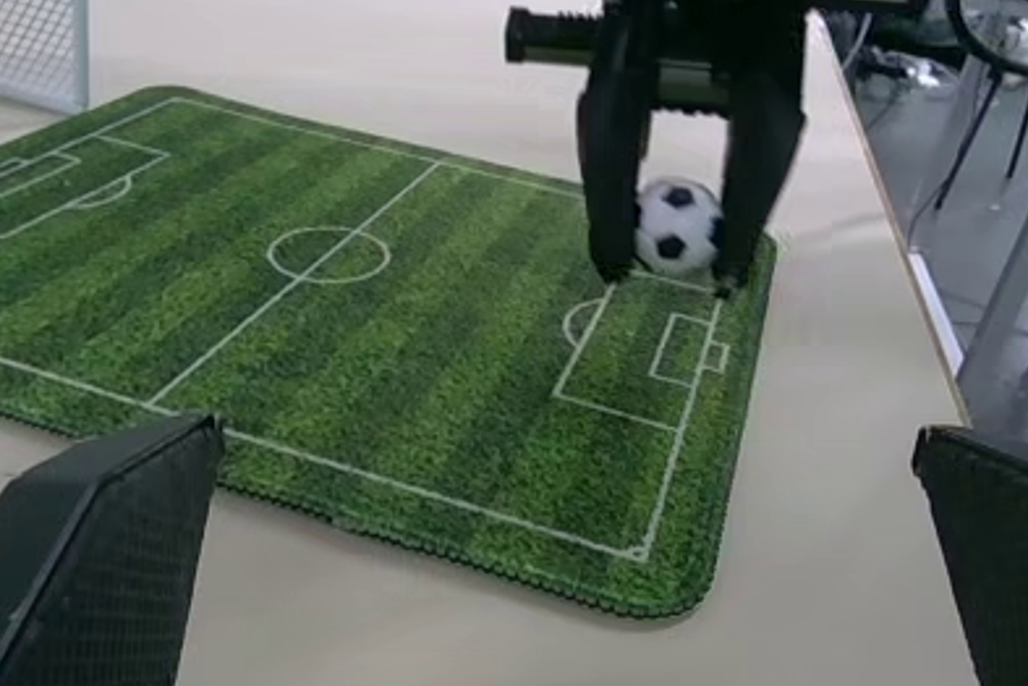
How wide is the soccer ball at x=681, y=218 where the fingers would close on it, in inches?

About 0.8 inches.

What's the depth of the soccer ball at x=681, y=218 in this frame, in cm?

About 24.9 centimetres.

